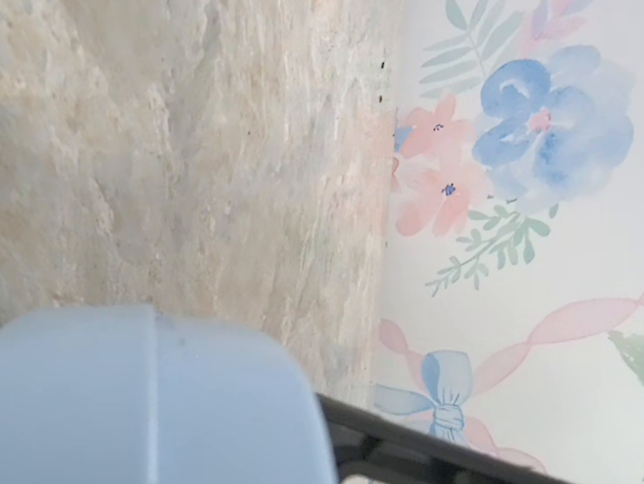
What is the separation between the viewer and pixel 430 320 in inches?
29.53

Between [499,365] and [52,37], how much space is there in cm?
68.7

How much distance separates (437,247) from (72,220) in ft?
2.19

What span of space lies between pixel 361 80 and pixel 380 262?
0.20 meters

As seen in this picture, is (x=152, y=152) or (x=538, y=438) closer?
(x=152, y=152)

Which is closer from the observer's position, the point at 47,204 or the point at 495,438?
the point at 47,204

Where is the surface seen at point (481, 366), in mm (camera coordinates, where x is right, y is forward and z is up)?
(163, 736, -134)

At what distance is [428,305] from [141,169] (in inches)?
24.98

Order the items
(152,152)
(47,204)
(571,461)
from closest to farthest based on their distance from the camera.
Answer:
(47,204)
(152,152)
(571,461)

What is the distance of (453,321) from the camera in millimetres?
747

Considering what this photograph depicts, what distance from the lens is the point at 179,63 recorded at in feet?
0.54

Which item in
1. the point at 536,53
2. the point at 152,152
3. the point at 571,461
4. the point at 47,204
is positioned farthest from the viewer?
the point at 536,53

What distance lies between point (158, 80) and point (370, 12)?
0.33 metres

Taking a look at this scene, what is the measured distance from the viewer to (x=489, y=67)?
2.553 feet

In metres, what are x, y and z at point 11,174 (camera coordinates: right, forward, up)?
(-0.054, 0.096, 0.012)

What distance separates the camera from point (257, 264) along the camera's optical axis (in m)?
0.24

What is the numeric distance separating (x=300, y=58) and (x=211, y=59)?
0.10m

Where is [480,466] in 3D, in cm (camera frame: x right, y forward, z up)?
(2.4, 10.5, -3.4)

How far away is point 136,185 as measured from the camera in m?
0.14

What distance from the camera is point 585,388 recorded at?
2.353 feet

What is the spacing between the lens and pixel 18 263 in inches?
3.84

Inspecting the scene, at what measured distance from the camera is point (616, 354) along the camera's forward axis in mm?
717

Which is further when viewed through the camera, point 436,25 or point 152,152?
point 436,25
